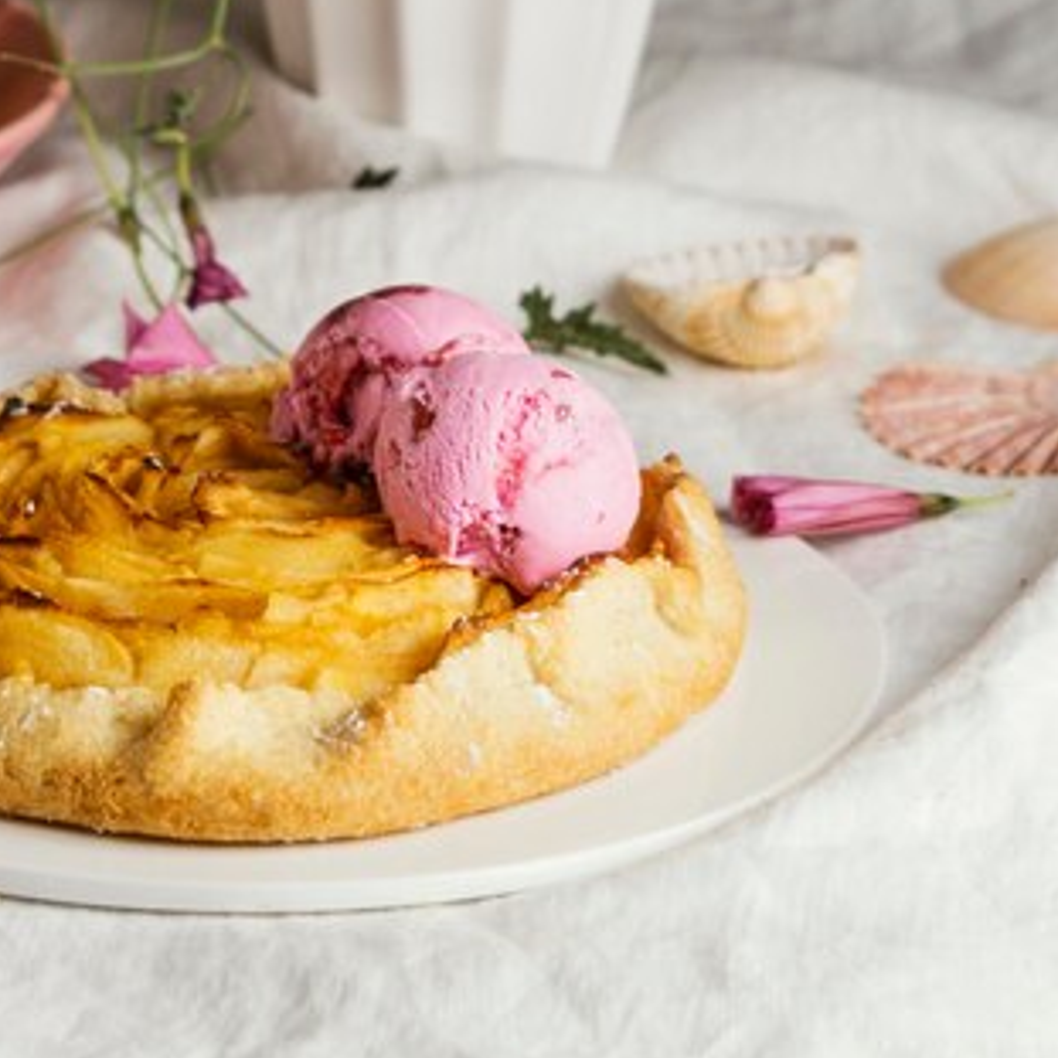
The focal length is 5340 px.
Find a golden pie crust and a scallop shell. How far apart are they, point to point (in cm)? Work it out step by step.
Golden pie crust: at (188, 624), depth ≈ 104.4 cm
Scallop shell: at (750, 297), depth ≈ 130.1 cm
Offset across the image ≈ 13.8 cm
Depth offset = 130.1 − 104.4 = 25.7 cm
Distance = √(offset across the image² + depth offset²) = √(13.8² + 25.7²) = 29.2 cm
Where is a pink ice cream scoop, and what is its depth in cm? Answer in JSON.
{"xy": [505, 467], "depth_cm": 107.0}
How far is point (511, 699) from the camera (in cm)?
103.6
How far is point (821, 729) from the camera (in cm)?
107.4
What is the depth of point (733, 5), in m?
1.663
